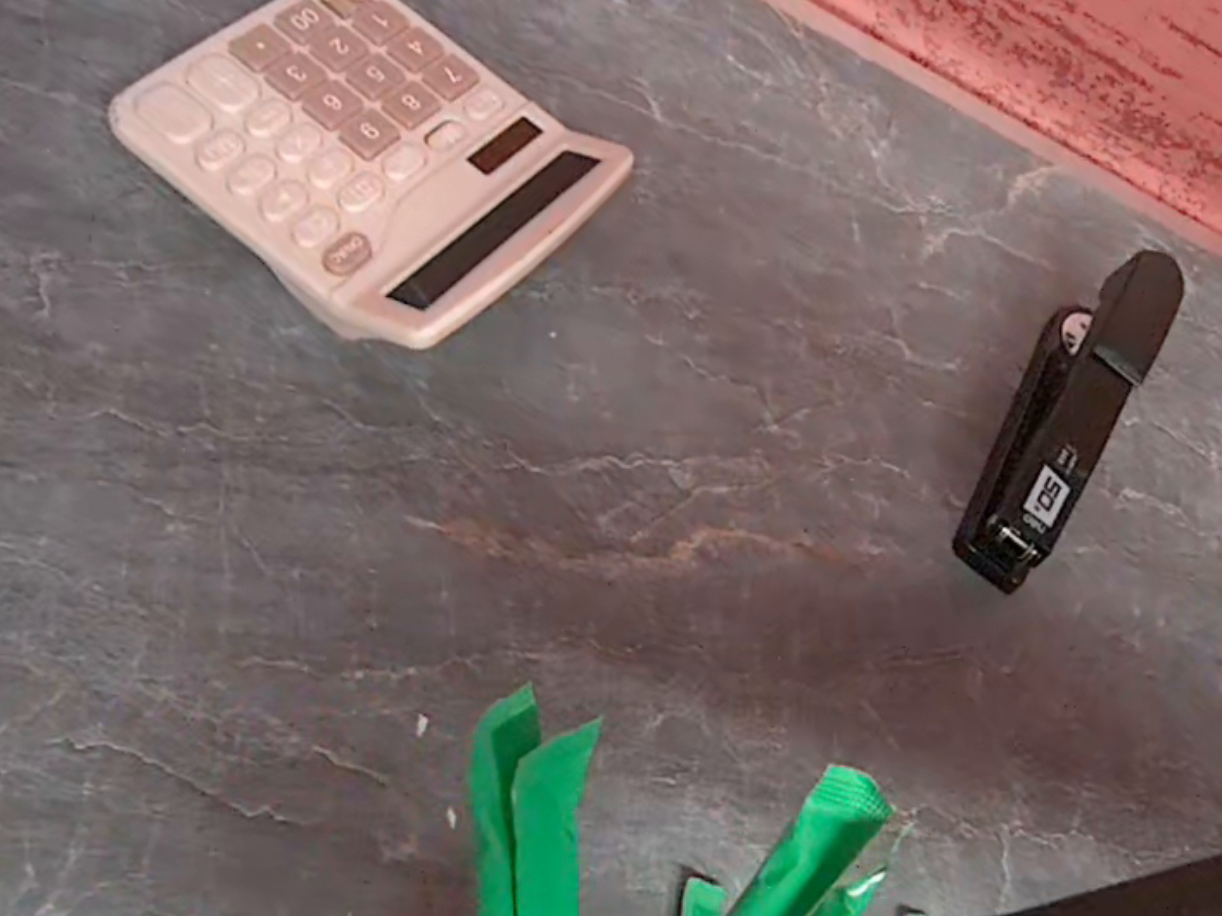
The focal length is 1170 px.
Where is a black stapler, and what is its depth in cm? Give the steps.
Pixel: (1098, 346)
Edges: (976, 571), (1150, 250)
Size in the image = sqrt((1150 - 976)^2 + (571 - 250)^2) = 365 px
Actual size: about 15.0 cm
Depth = focal length * actual size / size in the image = 1170 * 15.0 / 365 = 48.1 cm
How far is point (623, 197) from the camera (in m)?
0.48
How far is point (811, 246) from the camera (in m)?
0.51
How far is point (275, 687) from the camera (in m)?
0.36
